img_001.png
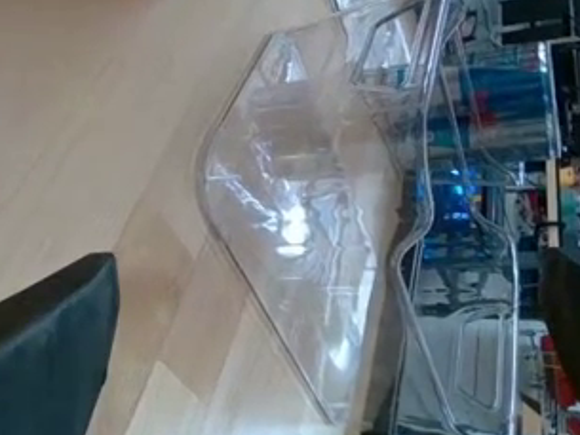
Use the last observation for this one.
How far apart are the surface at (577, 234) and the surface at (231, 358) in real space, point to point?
about 346.5 cm
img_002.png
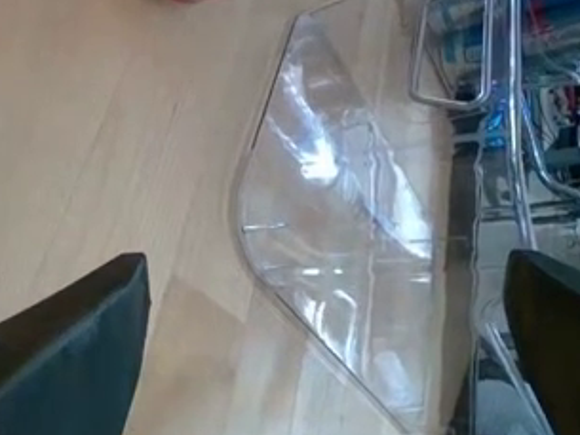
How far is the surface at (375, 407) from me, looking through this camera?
about 33.6 cm
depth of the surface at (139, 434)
about 18.7 cm
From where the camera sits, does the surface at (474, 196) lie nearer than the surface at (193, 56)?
no
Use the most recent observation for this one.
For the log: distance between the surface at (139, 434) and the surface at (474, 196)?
about 38.4 cm
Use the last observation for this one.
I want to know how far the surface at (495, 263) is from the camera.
about 48.4 cm
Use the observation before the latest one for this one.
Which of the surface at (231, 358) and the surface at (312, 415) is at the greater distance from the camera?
the surface at (312, 415)
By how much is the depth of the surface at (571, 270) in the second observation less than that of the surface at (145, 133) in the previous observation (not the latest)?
16.5 cm
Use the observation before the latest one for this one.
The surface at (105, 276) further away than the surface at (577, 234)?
no
